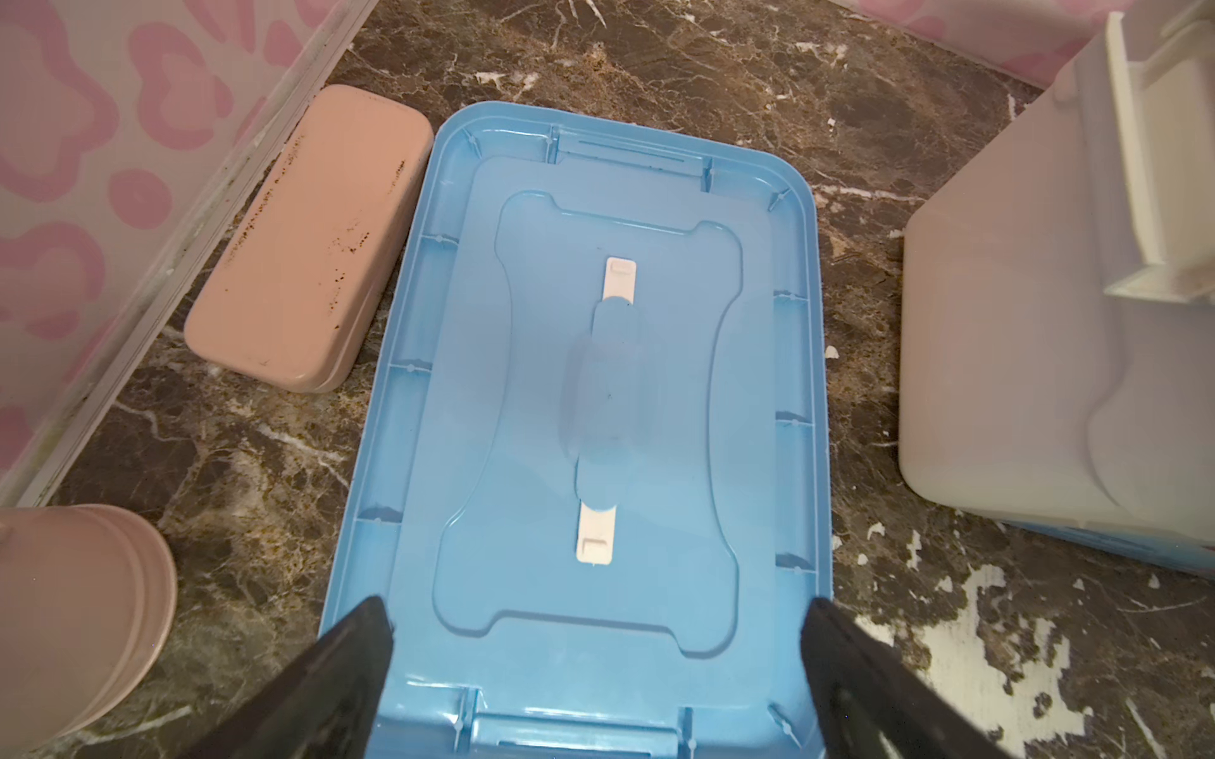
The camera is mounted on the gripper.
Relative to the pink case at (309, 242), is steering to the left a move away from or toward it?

toward

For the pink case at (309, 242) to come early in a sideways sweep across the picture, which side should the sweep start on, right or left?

left

